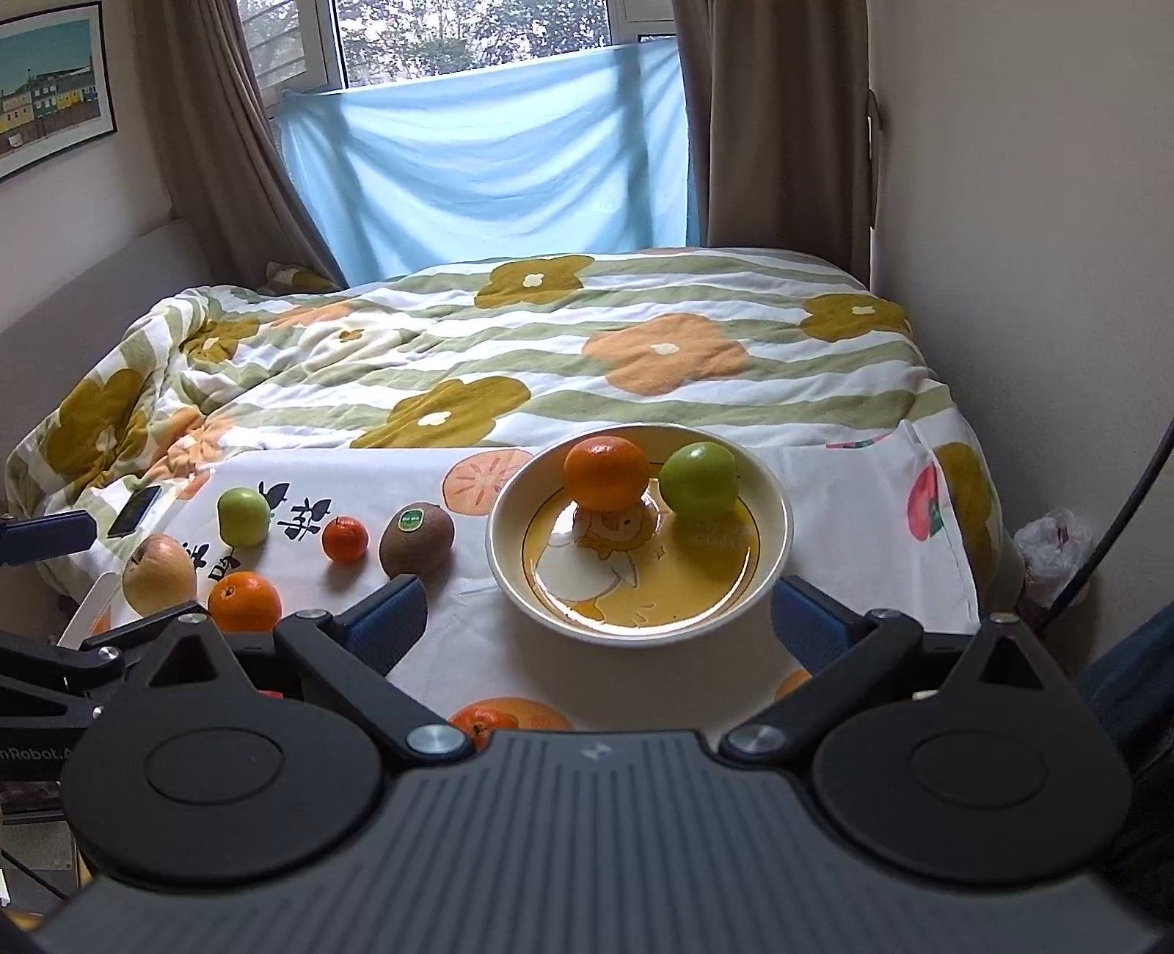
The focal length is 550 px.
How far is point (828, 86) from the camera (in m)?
1.10
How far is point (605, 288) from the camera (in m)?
1.17
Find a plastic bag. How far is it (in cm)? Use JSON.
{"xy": [1054, 544], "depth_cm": 59.0}
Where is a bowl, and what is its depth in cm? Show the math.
Position in the image: (642, 574)
Opposite edges: (486, 535), (792, 535)
Apparent span = 792 - 486 = 306 px
Actual span ≈ 19.6 cm
Distance from the camera = focal length · actual span / apparent span = 550 · 19.6 / 306 = 35.2 cm
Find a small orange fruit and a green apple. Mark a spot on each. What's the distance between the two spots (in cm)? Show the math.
Small orange fruit: pixel (605, 472), depth ≈ 37.1 cm
Green apple: pixel (698, 478), depth ≈ 35.7 cm
Difference across the image ≈ 6.1 cm
Depth difference = 37.1 - 35.7 = 1.4 cm
Distance = √(difference across the image² + depth difference²) = √(6.1² + 1.4²) = 6.3 cm
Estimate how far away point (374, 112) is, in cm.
136.9
